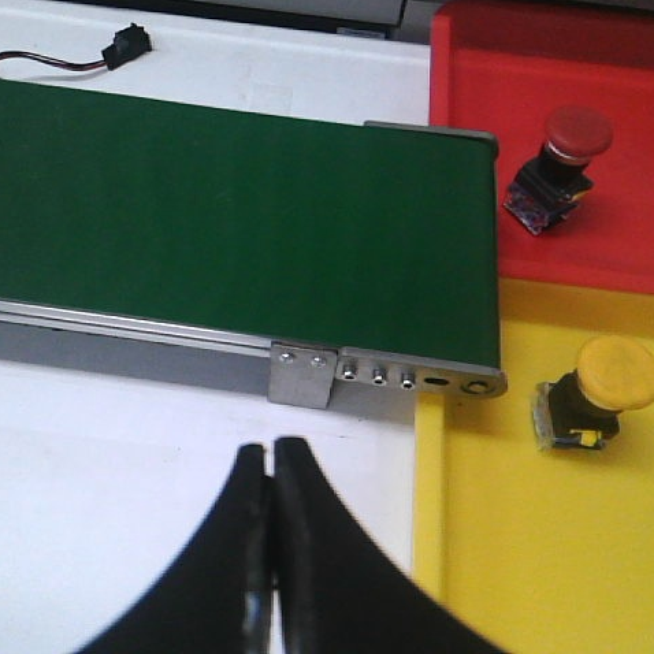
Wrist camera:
gripper-frame offset to the red button at pixel (558, 170) (cm) = 17.1 right / 0.9 up / 30.2 forward
forward distance from fingertips along the tool axis to the red tray at pixel (642, 204) (cm) = 35.1
Wrist camera up/down from the tool axis toward the yellow tray at pixel (517, 558) = down
the red tray at pixel (642, 204) L/R of the jaws = right
the yellow tray at pixel (517, 558) distance from lens (cm) = 33.5
end effector lateral offset to the yellow tray at pixel (517, 558) (cm) = 12.2 right
